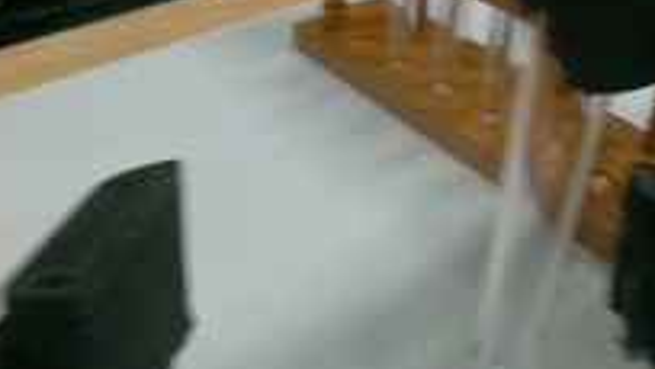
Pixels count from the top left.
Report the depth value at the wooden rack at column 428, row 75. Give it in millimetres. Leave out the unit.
349
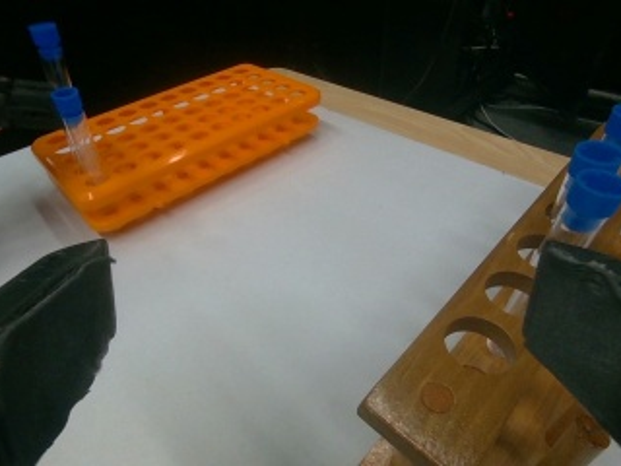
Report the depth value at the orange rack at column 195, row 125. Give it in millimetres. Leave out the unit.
358
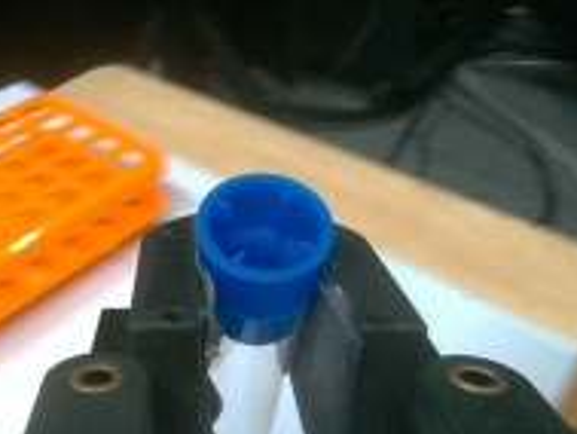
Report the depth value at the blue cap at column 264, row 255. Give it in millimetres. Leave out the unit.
76
